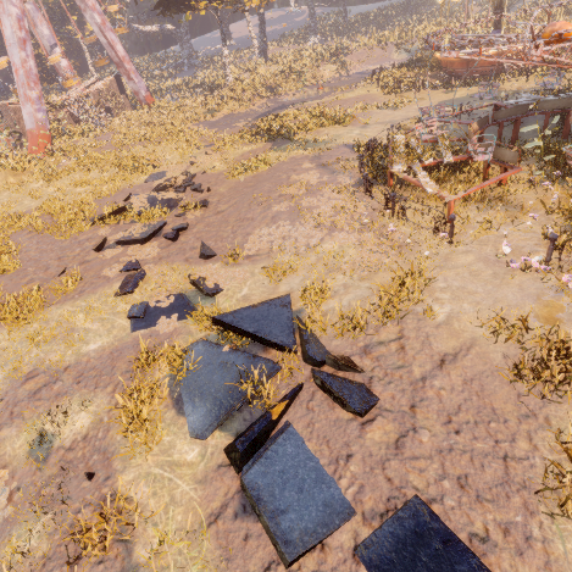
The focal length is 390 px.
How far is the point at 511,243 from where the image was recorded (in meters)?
9.41

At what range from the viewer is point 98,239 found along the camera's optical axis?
14.0 meters

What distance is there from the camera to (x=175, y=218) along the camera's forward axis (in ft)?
47.7

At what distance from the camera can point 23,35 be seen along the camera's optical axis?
1055 inches

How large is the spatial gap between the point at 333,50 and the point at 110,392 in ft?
159

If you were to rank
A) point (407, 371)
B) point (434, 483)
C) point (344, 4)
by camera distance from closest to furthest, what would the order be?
point (434, 483), point (407, 371), point (344, 4)

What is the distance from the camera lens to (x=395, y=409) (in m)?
6.51

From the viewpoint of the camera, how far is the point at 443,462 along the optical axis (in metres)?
5.71

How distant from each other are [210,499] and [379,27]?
7882cm

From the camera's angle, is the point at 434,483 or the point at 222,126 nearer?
the point at 434,483

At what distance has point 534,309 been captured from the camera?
754cm

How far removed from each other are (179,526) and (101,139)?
32.6 meters

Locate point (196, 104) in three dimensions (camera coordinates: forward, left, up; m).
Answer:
(37.24, 8.87, 17.91)

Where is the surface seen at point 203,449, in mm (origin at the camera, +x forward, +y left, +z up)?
(6273, 1360, -2619)

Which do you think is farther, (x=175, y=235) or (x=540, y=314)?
(x=175, y=235)

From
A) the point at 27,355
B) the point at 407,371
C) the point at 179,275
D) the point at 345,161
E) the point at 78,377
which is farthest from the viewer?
the point at 345,161

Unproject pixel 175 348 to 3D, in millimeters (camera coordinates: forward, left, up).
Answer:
(7864, 2299, -1262)

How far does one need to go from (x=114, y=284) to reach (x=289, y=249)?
5211 millimetres

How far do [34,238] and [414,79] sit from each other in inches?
1040

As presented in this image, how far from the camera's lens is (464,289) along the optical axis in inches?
324

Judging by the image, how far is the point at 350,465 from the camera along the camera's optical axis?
19.0 ft

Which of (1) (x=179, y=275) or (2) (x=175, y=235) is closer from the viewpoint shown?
(1) (x=179, y=275)

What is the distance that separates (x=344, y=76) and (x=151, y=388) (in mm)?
42606
